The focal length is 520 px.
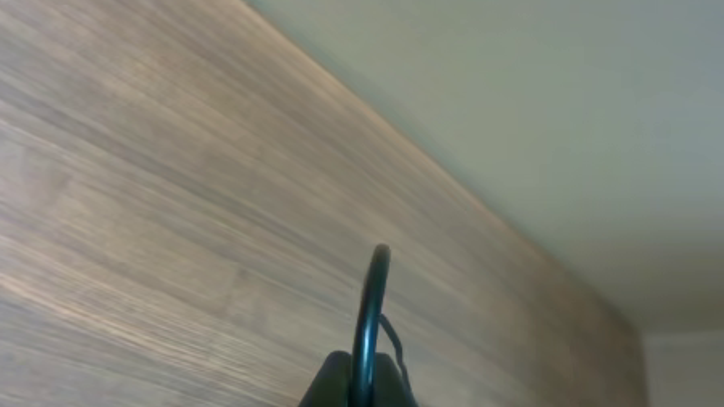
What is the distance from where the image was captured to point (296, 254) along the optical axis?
0.535 metres

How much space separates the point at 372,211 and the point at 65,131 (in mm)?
338

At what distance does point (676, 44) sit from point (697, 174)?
234 millimetres

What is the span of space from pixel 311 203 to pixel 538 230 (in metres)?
0.460

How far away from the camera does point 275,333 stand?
493 mm

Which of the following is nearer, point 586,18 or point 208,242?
point 208,242

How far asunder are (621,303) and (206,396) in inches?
34.00

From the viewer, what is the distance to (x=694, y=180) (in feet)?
2.273

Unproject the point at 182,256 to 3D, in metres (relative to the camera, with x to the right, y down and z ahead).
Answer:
(-0.154, 0.046, 0.451)

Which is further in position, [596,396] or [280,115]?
[596,396]

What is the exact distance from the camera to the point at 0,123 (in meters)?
0.380

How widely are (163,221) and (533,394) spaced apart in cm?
58.4

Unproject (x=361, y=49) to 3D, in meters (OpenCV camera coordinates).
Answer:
(-0.001, -0.184, 0.619)

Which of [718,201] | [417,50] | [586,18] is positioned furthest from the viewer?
[718,201]

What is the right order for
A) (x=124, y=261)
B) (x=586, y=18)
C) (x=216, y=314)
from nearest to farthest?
(x=124, y=261) → (x=216, y=314) → (x=586, y=18)

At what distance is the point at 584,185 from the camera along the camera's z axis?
0.749 metres

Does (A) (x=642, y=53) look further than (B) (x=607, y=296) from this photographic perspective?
No

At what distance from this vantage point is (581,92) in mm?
605

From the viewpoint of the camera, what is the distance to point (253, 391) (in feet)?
1.511

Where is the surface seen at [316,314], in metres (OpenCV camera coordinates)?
(-0.046, 0.112, 0.530)

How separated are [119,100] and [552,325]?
720mm

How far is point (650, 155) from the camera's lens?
2.195 ft

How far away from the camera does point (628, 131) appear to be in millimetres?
642
